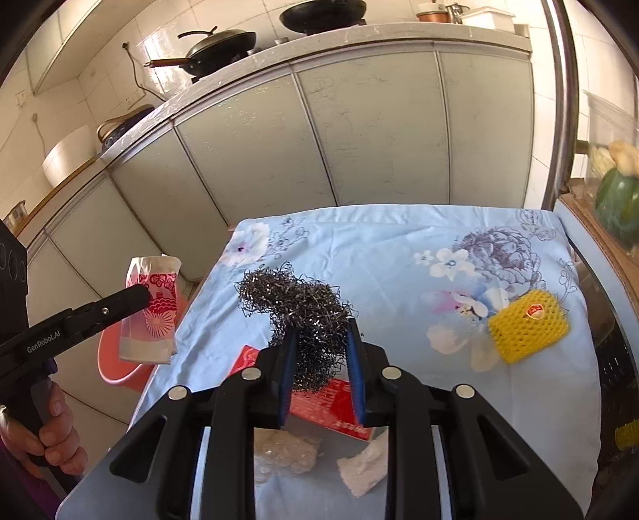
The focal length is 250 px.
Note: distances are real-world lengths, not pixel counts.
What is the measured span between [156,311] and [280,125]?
617mm

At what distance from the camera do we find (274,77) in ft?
1.644

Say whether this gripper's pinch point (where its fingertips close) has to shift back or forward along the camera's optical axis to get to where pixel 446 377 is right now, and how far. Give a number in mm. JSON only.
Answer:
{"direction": "forward", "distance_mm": 41}

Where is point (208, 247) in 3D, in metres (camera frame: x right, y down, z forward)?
(-0.457, -0.066, 0.922)

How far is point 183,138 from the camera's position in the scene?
0.600m

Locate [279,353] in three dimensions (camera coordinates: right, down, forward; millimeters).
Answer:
(-16, 36, 92)

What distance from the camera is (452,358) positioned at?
179 millimetres

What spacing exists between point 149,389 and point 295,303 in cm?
26.5

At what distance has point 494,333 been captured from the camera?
0.171 m

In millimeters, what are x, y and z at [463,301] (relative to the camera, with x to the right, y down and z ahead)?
(140, 37, 211)

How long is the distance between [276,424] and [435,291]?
21.2 cm

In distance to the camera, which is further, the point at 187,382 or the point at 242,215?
the point at 242,215

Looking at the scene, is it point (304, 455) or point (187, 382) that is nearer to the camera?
point (304, 455)

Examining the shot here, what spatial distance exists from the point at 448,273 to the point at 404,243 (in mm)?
66

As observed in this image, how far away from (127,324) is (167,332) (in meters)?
0.035

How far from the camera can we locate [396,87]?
51.3 cm

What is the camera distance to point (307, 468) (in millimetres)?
134

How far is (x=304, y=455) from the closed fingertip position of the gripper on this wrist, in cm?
10.5

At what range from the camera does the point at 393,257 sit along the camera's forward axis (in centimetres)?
27.3

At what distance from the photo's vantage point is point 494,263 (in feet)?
0.736

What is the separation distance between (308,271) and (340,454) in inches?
8.06

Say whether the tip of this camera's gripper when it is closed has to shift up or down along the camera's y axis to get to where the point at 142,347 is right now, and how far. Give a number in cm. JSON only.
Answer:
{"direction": "down", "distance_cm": 2.4}

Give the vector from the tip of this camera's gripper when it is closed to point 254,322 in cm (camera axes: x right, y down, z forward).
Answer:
(-7.7, 3.0, 13.7)

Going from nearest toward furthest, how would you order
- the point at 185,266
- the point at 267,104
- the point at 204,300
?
the point at 204,300, the point at 267,104, the point at 185,266

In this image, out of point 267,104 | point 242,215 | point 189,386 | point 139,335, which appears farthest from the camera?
point 242,215

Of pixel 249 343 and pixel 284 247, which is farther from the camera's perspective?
pixel 284 247

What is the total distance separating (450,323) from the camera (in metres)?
0.202
